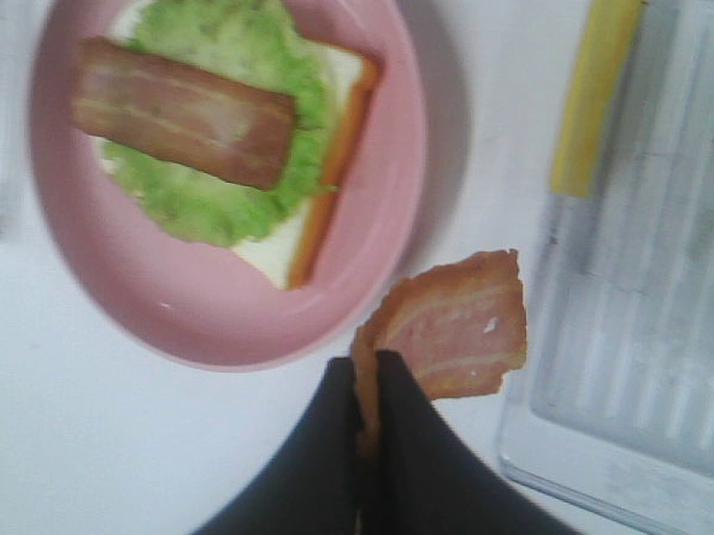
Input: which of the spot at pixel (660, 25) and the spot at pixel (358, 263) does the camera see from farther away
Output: the spot at pixel (358, 263)
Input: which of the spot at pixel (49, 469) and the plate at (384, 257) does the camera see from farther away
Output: the spot at pixel (49, 469)
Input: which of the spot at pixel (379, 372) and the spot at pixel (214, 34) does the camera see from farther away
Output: the spot at pixel (214, 34)
